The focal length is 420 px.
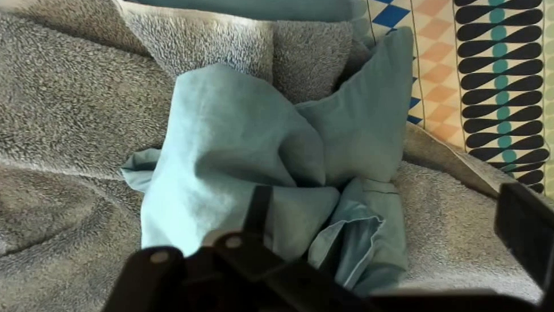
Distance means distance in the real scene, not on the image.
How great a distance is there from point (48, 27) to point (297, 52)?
0.18 metres

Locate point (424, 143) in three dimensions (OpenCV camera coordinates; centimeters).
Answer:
(17.1, -1.5, 47.2)

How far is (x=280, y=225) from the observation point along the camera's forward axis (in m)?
0.31

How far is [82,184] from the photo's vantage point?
14.40 inches

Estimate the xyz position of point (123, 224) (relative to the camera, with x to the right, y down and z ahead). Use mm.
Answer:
(-137, 61, 387)

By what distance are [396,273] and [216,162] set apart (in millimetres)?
253

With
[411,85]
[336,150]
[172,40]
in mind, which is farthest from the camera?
[411,85]

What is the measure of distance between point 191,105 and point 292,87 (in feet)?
0.32

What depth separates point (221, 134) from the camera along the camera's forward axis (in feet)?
0.86

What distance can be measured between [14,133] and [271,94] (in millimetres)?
173

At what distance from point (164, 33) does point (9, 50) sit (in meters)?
0.10

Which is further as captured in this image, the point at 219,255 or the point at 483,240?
the point at 483,240

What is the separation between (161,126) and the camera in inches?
13.46

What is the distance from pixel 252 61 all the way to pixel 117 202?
6.88 inches

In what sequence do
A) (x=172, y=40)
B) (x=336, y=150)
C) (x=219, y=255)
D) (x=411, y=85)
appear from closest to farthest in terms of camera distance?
(x=219, y=255) < (x=172, y=40) < (x=336, y=150) < (x=411, y=85)

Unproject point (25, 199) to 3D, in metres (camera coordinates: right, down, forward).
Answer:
(-0.204, 0.035, 0.358)

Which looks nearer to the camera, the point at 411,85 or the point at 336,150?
the point at 336,150

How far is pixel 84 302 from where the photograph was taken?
1.269ft

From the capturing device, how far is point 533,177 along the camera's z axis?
50.7 cm

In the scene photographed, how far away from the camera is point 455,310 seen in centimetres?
8.9

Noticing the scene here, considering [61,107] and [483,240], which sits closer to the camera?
[61,107]

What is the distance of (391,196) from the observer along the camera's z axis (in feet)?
1.35

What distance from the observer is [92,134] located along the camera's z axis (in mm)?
318
